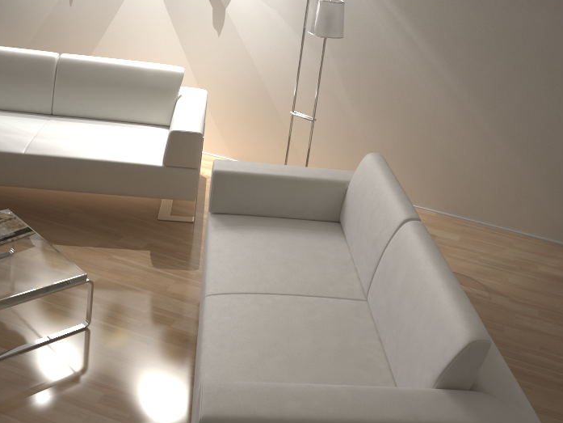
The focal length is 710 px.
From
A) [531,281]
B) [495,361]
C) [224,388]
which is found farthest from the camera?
[531,281]

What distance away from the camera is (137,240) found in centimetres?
379

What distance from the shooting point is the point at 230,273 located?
2798 millimetres

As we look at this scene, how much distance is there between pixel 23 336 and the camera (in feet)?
9.77

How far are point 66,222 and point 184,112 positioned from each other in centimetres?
84

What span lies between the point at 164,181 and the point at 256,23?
142 centimetres

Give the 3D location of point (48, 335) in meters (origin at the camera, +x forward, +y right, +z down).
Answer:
(3.00, -0.92, 0.48)

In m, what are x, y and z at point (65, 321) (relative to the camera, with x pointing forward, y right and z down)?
(3.10, -0.88, 0.44)

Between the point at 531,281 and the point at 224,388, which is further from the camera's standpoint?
the point at 531,281

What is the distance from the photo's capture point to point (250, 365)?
2.30m

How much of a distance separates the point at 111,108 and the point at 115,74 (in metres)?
0.20

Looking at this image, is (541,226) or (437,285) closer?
(437,285)

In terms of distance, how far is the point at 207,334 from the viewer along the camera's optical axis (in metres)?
2.45

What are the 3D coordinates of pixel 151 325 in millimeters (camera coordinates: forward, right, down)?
(3137, -541, 465)

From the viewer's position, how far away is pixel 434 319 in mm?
2126

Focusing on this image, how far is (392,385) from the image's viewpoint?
230cm

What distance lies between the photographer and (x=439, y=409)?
1.92 m

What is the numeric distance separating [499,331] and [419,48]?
1.79m

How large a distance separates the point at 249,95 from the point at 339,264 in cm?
214

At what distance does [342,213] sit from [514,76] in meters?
1.63

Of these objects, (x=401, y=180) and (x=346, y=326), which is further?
(x=401, y=180)

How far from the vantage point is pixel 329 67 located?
14.9 ft

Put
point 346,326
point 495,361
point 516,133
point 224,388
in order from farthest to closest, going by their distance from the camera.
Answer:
point 516,133 > point 346,326 > point 495,361 > point 224,388
